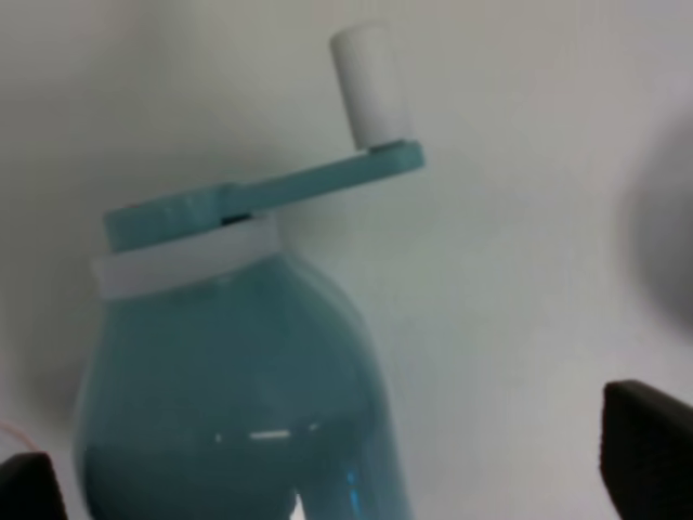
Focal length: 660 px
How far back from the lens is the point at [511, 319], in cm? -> 18.2 cm
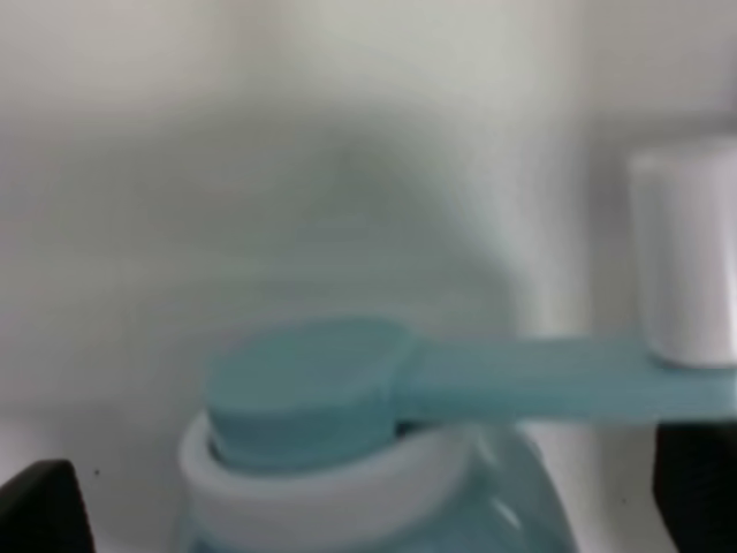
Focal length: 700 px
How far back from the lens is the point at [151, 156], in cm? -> 12.5 cm
